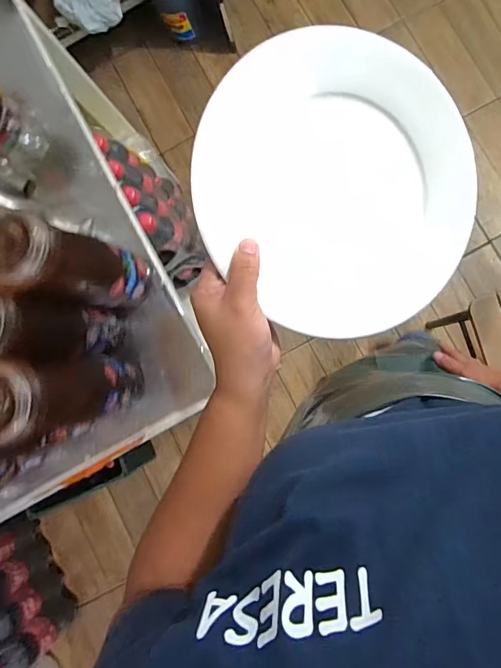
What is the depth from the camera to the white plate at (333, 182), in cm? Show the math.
Opposite edges: (333, 26), (333, 340)
True size parallel to the image plane: about 27.5 cm
Size in pixels = 340 - 26 = 314 px
Focal length: about 430 px
Distance from the camera = focal length * true size / size in pixels = 430 * 27.5 / 314 = 37.7 cm
